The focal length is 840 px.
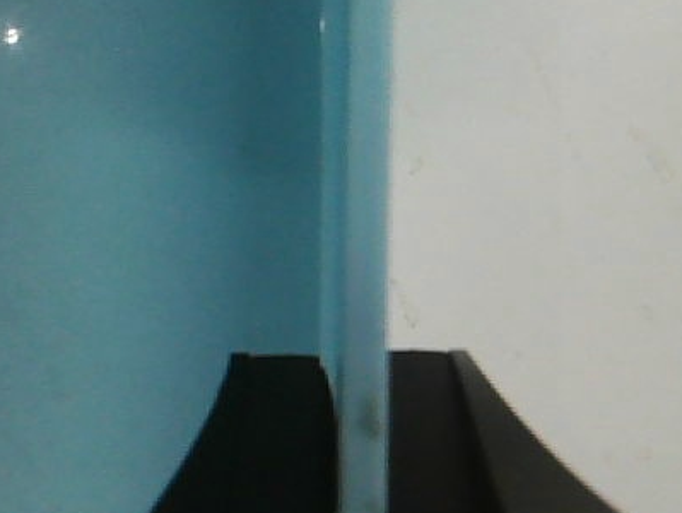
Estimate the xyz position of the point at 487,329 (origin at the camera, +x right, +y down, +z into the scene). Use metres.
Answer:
(0.032, 0.016, 0.186)

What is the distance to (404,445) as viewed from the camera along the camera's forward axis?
0.091 metres

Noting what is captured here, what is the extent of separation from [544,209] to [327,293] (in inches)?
2.01

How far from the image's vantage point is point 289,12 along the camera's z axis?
0.573ft

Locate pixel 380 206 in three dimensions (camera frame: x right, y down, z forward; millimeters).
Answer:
(9, -12, 195)

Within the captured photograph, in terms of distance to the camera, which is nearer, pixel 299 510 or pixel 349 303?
pixel 299 510

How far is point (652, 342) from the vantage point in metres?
0.187

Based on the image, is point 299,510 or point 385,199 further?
point 385,199

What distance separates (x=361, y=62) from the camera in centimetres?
18.9

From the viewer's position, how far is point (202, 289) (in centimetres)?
17.7

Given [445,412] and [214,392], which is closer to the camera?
[445,412]

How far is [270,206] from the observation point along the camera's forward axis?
0.579 feet

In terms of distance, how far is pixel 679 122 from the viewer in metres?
0.187

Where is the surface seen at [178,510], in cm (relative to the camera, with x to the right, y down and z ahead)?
(-1.5, 2.3, 8.1)

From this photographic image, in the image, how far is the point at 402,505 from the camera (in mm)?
84

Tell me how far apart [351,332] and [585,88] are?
0.076m

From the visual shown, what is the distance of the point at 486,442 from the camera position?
0.088 meters

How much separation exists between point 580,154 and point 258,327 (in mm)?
80

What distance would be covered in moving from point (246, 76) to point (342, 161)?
2.8cm

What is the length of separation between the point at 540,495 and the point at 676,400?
0.121 m
